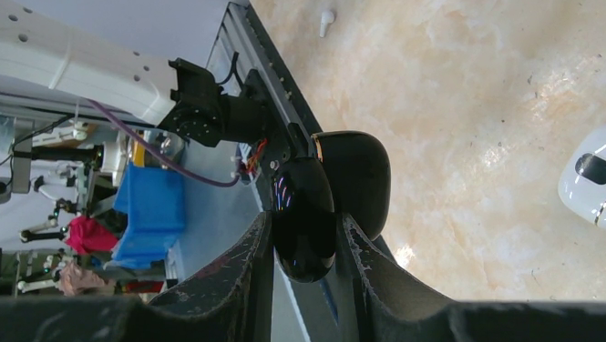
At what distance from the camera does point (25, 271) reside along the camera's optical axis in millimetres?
3147

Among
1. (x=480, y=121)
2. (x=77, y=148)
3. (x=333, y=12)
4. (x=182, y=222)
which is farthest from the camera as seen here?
(x=77, y=148)

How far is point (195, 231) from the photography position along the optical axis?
2.598 ft

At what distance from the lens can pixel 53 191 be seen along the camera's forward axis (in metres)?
3.29

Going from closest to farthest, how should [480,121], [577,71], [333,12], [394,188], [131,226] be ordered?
[577,71]
[480,121]
[394,188]
[333,12]
[131,226]

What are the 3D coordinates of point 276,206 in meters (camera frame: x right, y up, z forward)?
(-0.009, -0.012, 0.136)

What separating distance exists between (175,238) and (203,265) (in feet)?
0.55

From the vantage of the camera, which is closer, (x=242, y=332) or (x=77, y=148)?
(x=242, y=332)

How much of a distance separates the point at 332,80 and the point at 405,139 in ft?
0.46

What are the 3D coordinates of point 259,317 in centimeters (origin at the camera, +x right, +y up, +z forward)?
(-1.0, -3.5, 9.3)

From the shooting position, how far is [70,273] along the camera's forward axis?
9.695 feet

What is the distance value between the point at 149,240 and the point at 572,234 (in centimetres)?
78.6

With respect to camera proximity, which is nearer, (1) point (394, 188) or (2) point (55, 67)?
(1) point (394, 188)

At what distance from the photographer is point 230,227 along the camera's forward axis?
646 millimetres

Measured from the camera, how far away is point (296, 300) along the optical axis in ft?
1.50

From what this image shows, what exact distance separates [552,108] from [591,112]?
0.02 m

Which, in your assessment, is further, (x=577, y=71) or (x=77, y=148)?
(x=77, y=148)

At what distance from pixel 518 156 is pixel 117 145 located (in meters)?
1.41

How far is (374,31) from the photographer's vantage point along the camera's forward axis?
38.8 cm

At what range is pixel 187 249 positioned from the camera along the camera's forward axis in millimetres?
827

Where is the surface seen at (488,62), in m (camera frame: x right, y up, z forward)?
(0.135, 0.079, 0.279)

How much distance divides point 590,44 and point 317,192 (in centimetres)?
20.6

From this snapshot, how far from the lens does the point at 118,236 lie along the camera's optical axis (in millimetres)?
2797
